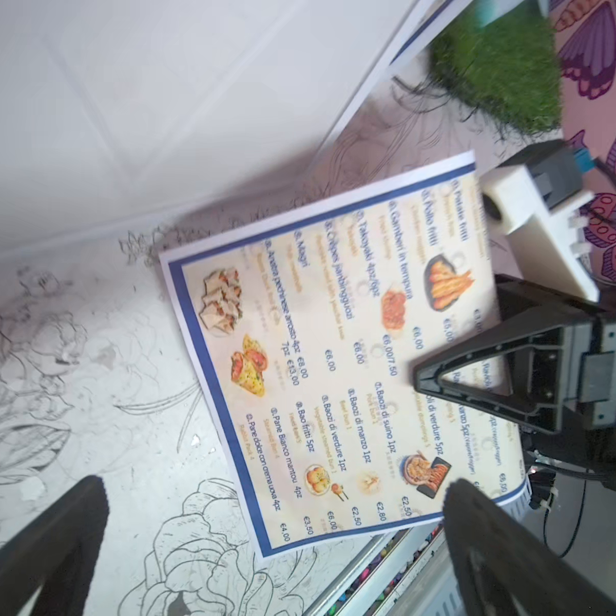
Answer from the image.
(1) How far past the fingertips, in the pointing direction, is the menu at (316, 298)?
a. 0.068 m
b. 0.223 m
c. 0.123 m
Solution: c
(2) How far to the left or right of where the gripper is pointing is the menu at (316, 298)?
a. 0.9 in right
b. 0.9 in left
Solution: a
